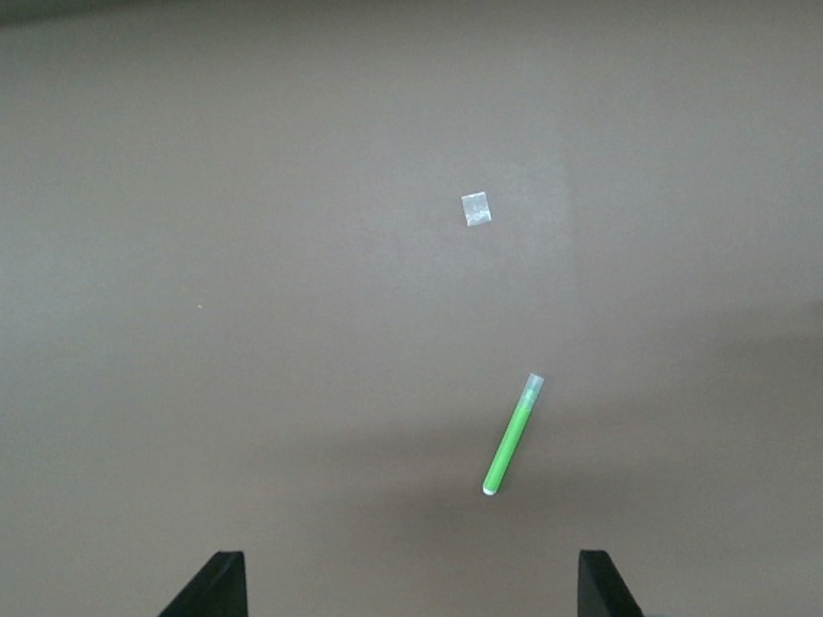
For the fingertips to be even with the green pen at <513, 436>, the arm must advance 40.3 centimeters.
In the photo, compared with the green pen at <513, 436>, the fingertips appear lower.
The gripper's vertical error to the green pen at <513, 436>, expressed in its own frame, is 6.0 centimeters down.
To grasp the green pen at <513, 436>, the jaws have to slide right.
